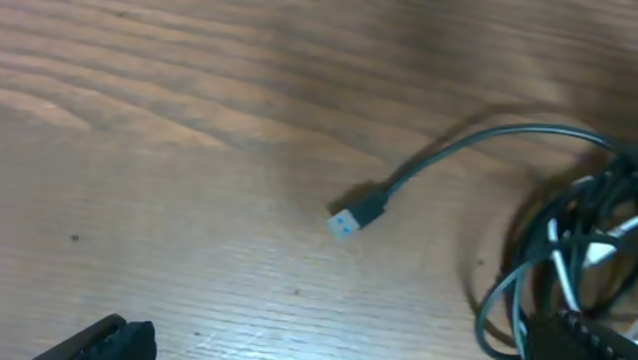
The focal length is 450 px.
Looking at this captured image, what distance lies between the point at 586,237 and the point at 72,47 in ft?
0.95

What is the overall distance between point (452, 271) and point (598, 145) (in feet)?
0.36

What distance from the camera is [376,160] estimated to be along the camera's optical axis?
0.798 feet

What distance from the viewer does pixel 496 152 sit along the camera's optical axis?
24.3 cm

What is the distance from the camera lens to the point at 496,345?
0.23m

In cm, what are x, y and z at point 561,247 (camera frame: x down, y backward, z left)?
(3.4, -21.9, -12.3)

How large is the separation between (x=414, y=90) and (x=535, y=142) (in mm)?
74

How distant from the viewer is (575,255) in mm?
220

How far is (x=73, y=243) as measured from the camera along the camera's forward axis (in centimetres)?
24.0

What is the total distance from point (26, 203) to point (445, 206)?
0.733 feet

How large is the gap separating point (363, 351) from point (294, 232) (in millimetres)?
72

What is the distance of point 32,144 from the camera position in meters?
0.25

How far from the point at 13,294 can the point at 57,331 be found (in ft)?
0.10

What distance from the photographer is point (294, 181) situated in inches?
9.55

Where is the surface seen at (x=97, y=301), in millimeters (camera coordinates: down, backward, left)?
(63, -237, 115)

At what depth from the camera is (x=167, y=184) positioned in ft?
0.80

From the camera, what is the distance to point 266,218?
0.24 metres

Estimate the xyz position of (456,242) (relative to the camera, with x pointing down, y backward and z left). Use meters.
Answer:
(0.034, -0.238, -0.075)
